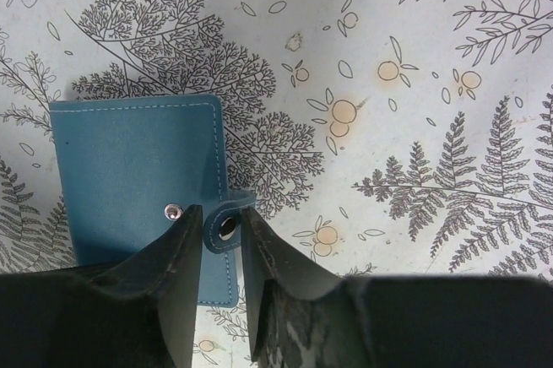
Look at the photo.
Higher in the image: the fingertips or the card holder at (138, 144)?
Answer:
the card holder at (138, 144)
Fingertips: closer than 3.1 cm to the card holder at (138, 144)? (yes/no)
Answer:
no
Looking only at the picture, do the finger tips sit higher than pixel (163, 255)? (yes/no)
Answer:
yes
